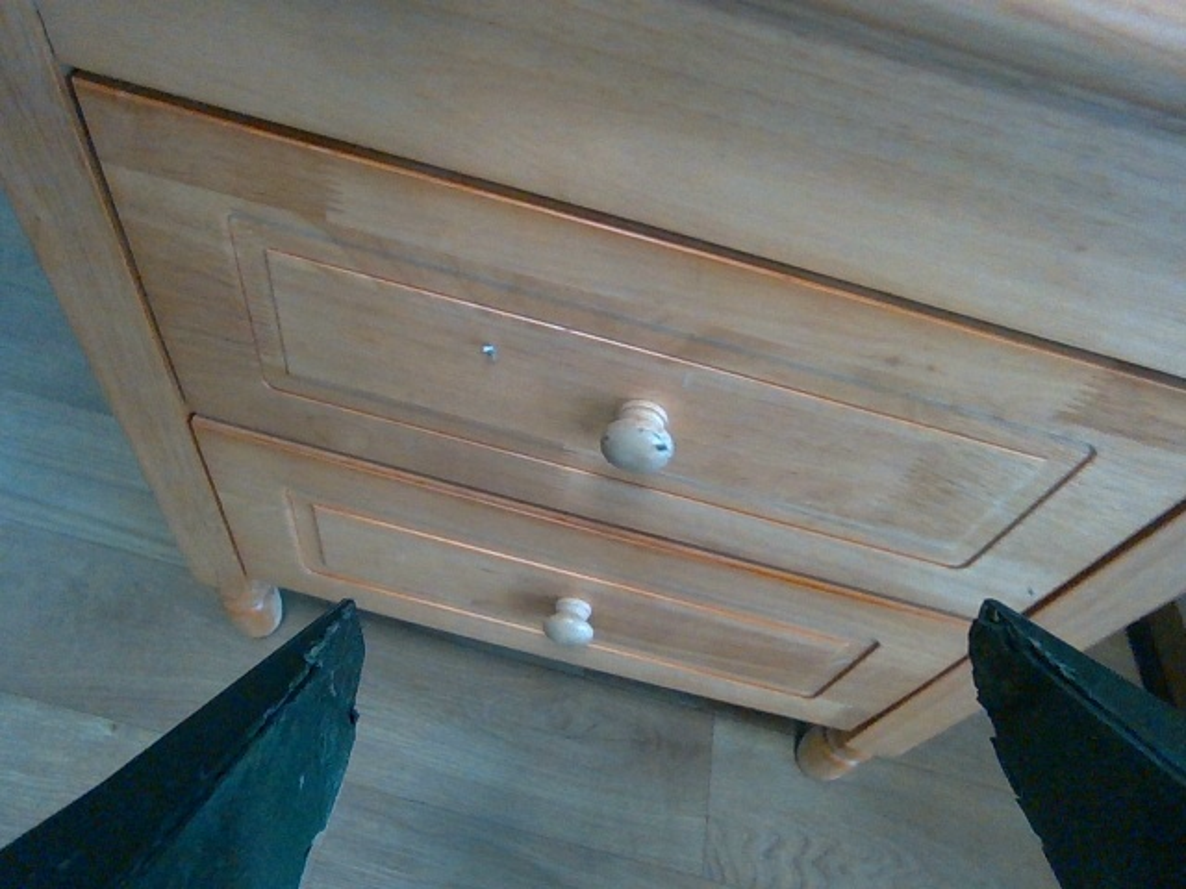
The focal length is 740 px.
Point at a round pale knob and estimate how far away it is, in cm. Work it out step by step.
Pixel: (636, 443)
Opposite edges: (637, 400), (637, 471)
Apparent size = 471 − 400 = 71 px
Real size ≈ 2.4 cm
Depth = focal length × real size / apparent size = 740 × 2.4 / 71 = 25.0 cm
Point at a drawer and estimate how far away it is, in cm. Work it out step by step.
Pixel: (427, 550)
Opposite edges: (221, 497), (917, 683)
Apparent size = √((917 − 221)² + (683 − 497)²) = 720 px
Real size ≈ 36.2 cm
Depth = focal length × real size / apparent size = 740 × 36.2 / 720 = 37.2 cm
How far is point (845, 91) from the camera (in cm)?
16.6
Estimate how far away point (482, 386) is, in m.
0.265
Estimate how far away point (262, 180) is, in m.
0.216
